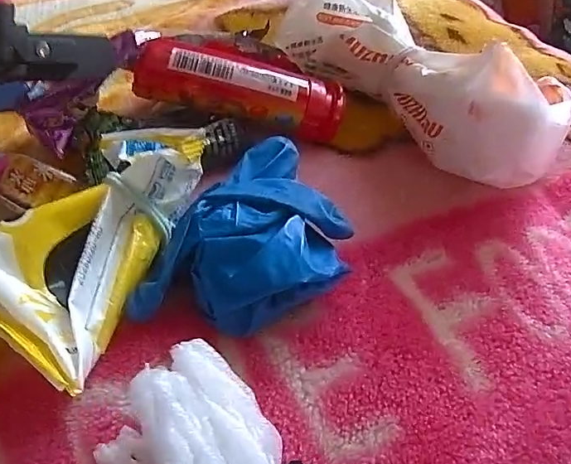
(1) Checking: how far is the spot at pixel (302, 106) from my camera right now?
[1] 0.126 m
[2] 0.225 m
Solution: 2
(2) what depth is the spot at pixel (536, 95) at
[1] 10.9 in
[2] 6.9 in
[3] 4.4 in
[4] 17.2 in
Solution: 2
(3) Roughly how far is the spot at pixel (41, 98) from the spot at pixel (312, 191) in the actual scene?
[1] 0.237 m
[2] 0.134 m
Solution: 2
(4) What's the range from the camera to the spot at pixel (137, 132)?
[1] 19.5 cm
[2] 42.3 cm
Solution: 1
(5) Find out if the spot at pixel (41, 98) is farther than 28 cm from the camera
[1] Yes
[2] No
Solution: 2
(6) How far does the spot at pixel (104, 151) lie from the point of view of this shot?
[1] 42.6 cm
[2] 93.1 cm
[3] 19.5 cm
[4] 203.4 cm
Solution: 3
